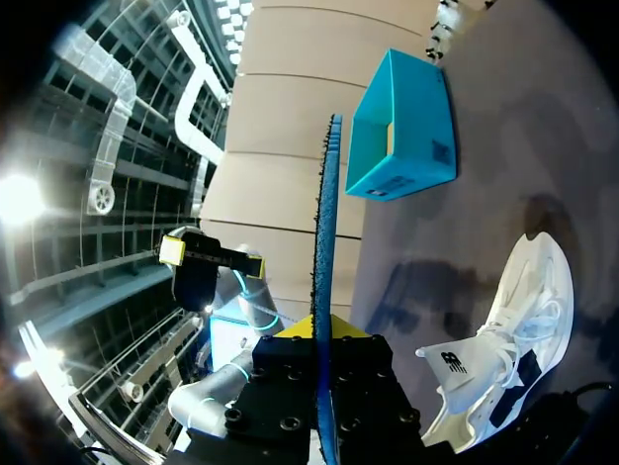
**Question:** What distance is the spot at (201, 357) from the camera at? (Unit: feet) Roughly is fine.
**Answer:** 20 ft

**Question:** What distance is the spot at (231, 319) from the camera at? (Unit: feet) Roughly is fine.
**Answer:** 6 ft

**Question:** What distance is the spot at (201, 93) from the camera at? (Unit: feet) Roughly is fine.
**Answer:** 17 ft

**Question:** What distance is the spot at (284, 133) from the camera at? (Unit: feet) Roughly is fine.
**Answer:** 6 ft

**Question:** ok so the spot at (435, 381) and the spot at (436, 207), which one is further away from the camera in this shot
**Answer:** the spot at (436, 207)

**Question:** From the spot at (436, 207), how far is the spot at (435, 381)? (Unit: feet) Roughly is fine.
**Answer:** 1 ft

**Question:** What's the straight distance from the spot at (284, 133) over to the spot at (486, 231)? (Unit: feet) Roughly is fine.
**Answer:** 6 ft

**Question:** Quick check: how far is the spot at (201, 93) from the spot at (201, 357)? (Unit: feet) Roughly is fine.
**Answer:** 31 ft

